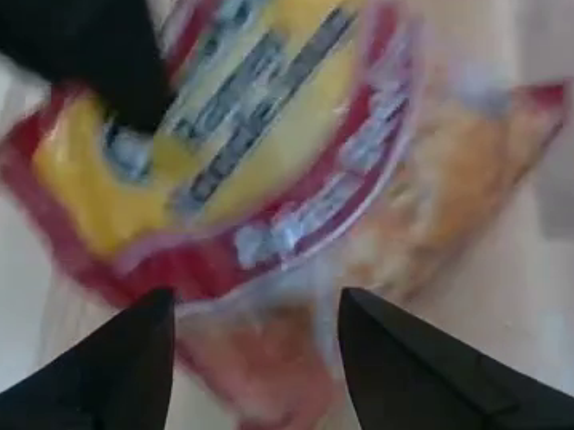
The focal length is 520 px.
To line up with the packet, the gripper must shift right.
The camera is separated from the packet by 10.9 centimeters.
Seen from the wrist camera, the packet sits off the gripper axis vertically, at 3.0 centimeters up.
